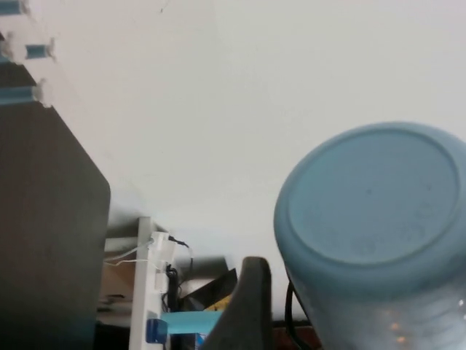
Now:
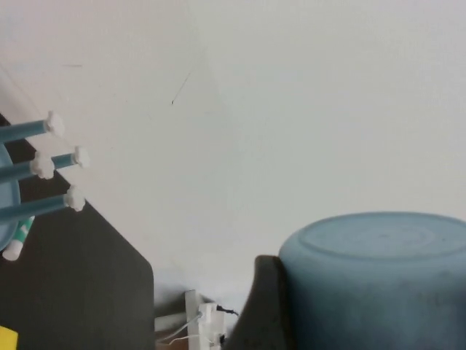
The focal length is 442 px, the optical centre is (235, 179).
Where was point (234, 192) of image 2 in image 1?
[208, 124]
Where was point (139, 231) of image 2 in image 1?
[102, 147]
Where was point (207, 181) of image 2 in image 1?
[182, 106]
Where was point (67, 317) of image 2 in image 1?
[17, 218]
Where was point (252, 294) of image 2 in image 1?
on the gripper
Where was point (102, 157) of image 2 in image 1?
[74, 59]
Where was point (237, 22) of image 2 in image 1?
out of view
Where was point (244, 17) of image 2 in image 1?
out of view
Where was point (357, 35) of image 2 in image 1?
out of view
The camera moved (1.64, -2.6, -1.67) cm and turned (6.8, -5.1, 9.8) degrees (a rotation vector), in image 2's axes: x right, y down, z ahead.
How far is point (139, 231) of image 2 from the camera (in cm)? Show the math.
Same point in image 1: (102, 147)
Lens distortion: small
Corrected for the turn = (102, 147) rotated by (-6.8, 5.1, -9.8) degrees = (145, 219)
Shift in y = 219 - 231 = -12 px
Pixels from centre = 219 - 179 = 40 px
Depth = (focal length · move down - pixels from centre · move ahead) / shift = (442 · (-2.6) - 40 · (-1.67)) / (-12) = (-1149.2 - (-66.8)) / (-12) = -1082.4 / (-12) = 90.2 cm
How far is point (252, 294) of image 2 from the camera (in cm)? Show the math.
Same point in image 1: it moves with the camera, so can't triangulate
Depth ≈ 9.2 cm
